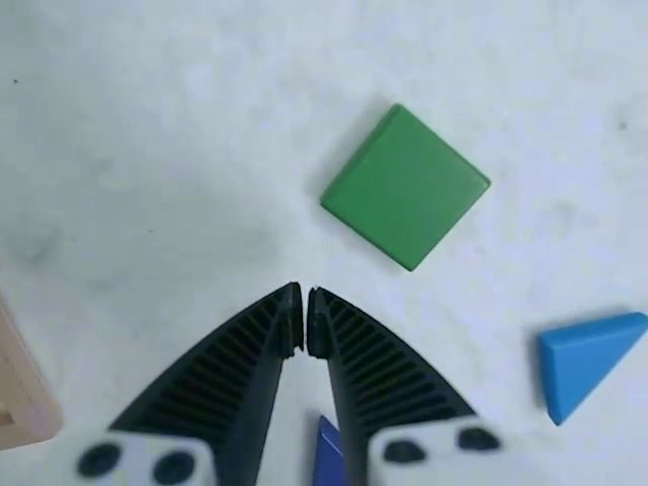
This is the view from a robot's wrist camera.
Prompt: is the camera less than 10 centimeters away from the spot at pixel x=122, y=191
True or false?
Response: false

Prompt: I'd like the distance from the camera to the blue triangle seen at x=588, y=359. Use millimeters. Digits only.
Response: 154

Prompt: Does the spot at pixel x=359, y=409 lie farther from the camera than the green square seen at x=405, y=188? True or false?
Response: false

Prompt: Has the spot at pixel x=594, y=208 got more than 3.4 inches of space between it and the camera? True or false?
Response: true

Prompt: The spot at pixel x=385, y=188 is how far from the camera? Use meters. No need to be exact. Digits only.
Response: 0.13

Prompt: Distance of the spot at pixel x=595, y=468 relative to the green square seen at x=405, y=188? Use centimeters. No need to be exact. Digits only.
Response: 14

